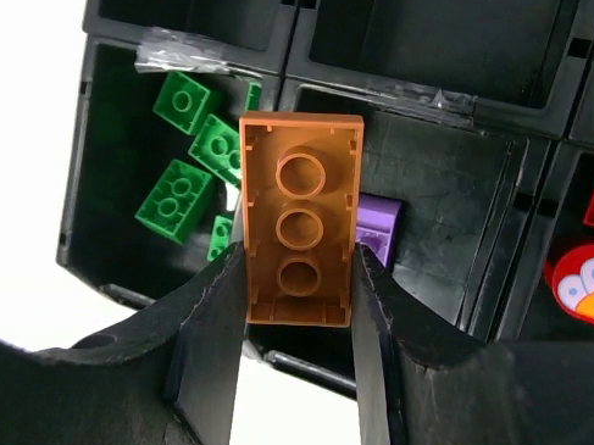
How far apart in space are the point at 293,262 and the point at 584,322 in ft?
0.641

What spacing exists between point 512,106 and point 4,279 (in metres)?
0.418

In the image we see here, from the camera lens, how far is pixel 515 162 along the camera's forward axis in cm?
20.3

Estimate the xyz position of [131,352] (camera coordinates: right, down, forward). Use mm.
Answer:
(-23, 18, 69)

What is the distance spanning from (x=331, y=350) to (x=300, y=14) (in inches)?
7.52

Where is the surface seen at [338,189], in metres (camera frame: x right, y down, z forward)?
(0.012, -0.009, 0.135)

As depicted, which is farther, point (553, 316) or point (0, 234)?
point (0, 234)

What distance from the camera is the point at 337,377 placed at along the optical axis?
27.4 centimetres

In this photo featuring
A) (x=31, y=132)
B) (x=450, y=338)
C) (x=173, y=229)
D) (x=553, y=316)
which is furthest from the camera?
(x=31, y=132)

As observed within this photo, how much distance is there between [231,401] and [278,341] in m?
0.172

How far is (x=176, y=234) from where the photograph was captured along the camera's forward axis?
307mm

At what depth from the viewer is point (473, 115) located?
0.186 meters

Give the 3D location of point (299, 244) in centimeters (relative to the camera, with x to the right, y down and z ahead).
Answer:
(0.1, 0.6, 13.7)

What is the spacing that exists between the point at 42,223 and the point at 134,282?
0.121 meters

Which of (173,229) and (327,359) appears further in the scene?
(173,229)

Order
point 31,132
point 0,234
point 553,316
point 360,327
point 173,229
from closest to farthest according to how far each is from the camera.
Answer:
point 360,327 < point 553,316 < point 173,229 < point 31,132 < point 0,234

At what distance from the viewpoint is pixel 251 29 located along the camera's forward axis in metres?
0.297

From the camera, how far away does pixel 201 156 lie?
0.315 m

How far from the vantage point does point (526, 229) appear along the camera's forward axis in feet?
0.630

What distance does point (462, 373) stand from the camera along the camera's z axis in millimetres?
41

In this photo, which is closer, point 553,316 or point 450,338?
point 450,338

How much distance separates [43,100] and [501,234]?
0.345 meters

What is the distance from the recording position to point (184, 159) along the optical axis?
1.085ft
